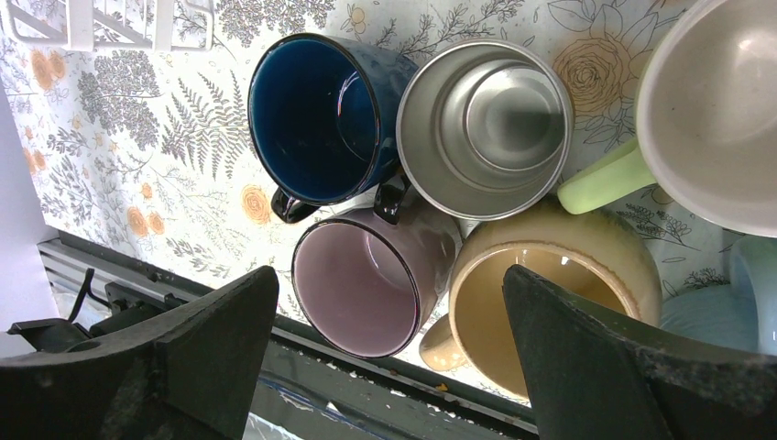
Operator: If the pale green handle were knocked straight sideways toward the farther of the photo's left and right edges, which edge would it head for, right or left?
Robot: left
Operator: With a gradient filter shading the lower part of the frame, which of the navy mug at [330, 82] or the pale green handle receives heavier shading?
Robot: the pale green handle
Operator: In a camera frame with z pointing forward, is the z-offset from the pale green handle to the navy mug at [330, 82] positive or negative?
Robot: positive
Operator: If a cursor that belongs on the mauve mug at [370, 265] sat on the pale green handle instead, which way would it be off, left or right?
Robot: right
Operator: If the image is revealed gradually from the bottom up, which of the navy mug at [330, 82] or the mauve mug at [370, 265] appears last?
Robot: the navy mug
Operator: As the wrist camera sees it, which direction, left or right, takes the gripper away from contact with the navy mug at [330, 82]?
Robot: right
